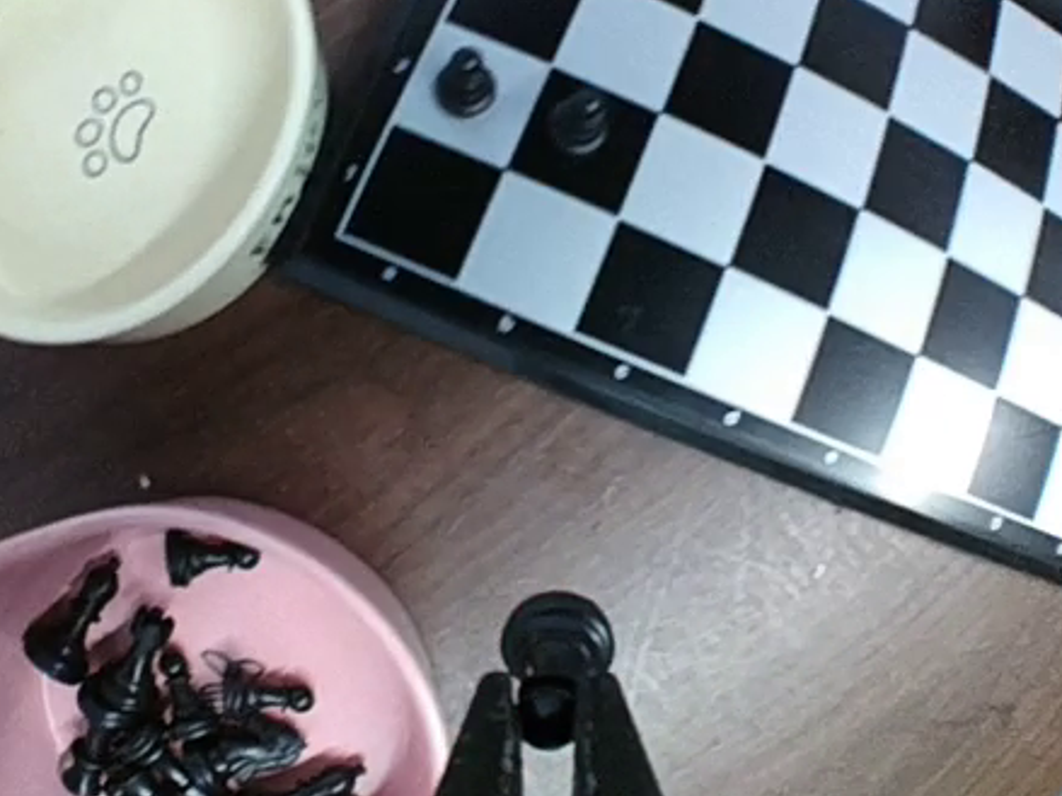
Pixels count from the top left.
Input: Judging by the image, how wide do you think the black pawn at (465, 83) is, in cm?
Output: 1.5 cm
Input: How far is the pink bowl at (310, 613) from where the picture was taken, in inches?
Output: 7.7 in
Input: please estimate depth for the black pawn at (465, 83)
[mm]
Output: 199 mm
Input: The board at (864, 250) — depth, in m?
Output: 0.216 m
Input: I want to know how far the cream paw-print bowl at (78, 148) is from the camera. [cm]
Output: 20.1 cm
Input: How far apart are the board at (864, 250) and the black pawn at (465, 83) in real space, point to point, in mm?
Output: 118 mm
